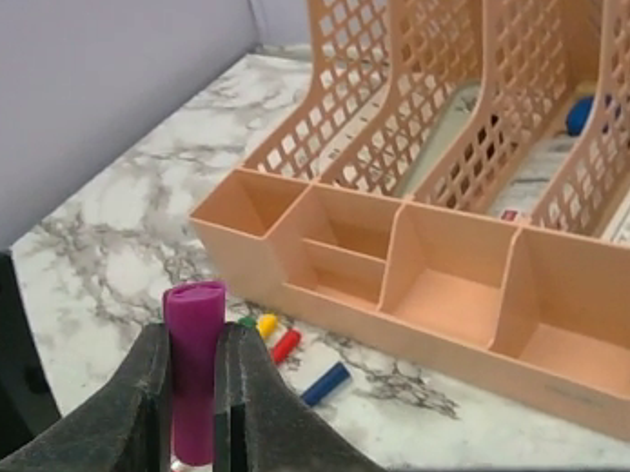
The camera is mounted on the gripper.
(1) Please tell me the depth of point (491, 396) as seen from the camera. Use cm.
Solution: Around 45.7 centimetres.
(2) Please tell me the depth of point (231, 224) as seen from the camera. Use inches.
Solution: Around 22.6 inches.
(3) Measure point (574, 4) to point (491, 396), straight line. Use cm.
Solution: Around 32.6 centimetres.
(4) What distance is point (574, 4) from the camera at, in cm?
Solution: Around 59.0 centimetres.
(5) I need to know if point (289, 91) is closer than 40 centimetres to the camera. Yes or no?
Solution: No.
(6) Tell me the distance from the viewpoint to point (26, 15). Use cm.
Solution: Around 75.4 centimetres.
